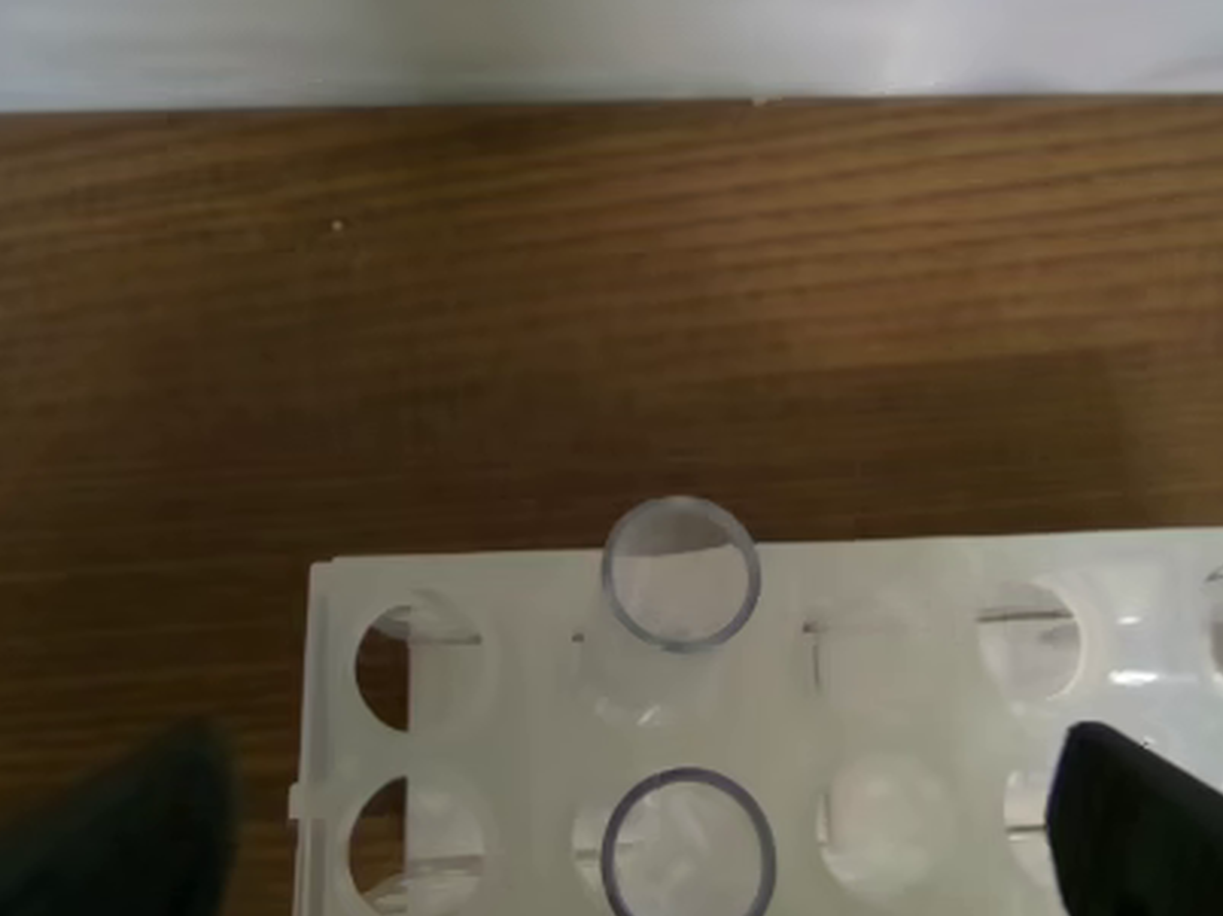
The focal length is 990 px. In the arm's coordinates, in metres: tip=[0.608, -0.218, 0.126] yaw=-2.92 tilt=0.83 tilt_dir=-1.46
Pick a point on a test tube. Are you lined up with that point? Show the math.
Test tube: pixel (640, 634)
Spot straight below the gripper: (620, 784)
Gap right in the image ≈ 0.001 m
Gap up in the image ≈ 0.020 m
Image right, in the arm's axes = (cos(yaw), sin(yaw)) = (cos(-2.92), sin(-2.92)) = (-0.976, -0.220)
Image up, in the arm's axes = (-sin(yaw), cos(yaw)) = (0.220, -0.976)
Move = gap right × image right + gap up × image up = 0.001 × (-0.976, -0.220) + 0.020 × (0.220, -0.976) = (0.003, -0.020) m
Goal = tip + move = (0.608, -0.218) + (0.003, -0.020) = (0.611, -0.238) m
Distance to move = √(0.003² + (-0.020)²) = 0.02022 m
Lined up (within 0.02 m)? 0.02022 ≥ 0.02, so no
